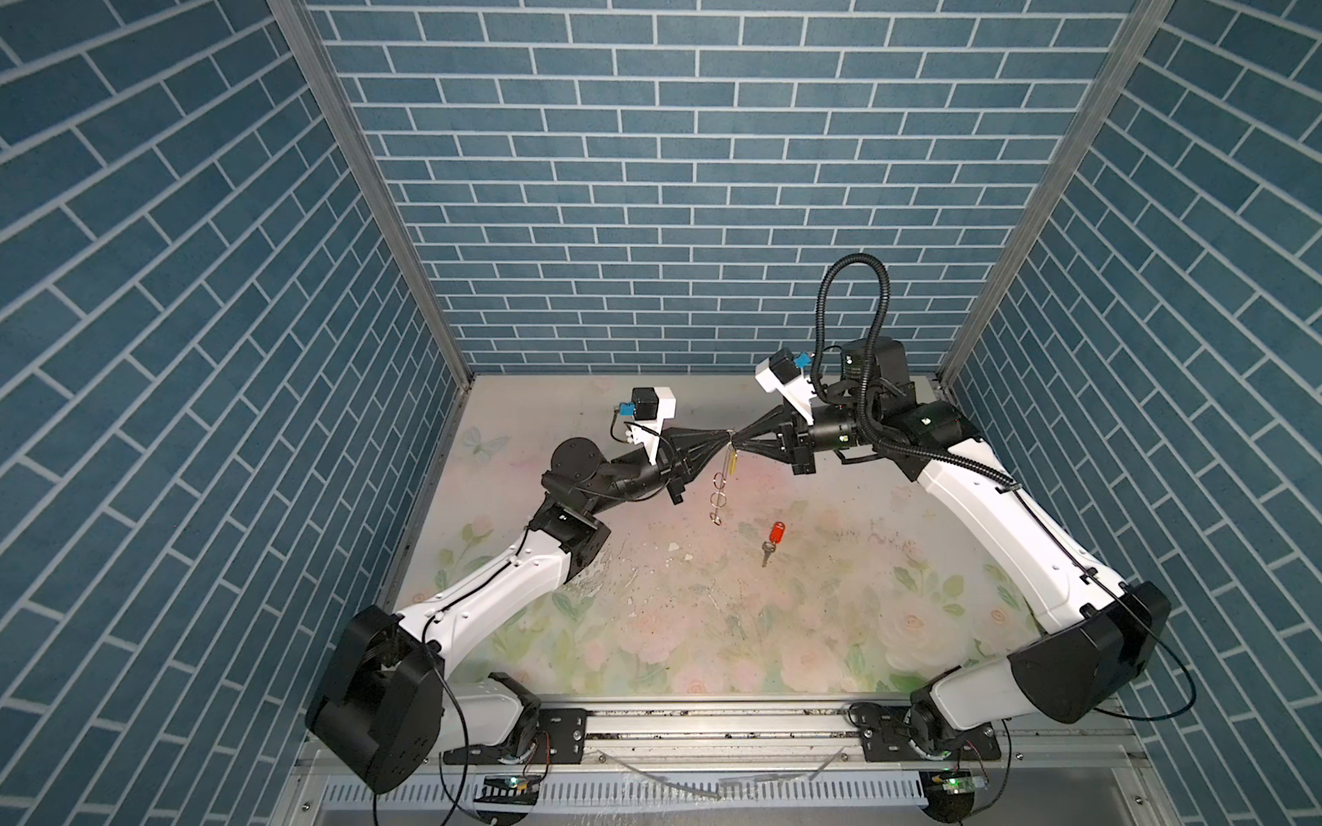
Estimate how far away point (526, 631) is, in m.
0.853
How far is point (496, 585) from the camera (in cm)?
50.4
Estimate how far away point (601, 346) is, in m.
1.212
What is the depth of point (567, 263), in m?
1.032
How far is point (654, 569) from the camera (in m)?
0.922
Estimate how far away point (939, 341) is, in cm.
119.9
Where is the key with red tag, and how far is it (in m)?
(776, 535), 0.969 m
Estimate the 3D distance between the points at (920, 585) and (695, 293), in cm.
71.9
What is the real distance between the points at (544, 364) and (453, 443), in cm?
28.9
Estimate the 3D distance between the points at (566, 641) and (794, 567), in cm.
41.9
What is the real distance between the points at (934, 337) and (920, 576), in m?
0.571
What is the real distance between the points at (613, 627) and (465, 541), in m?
0.336
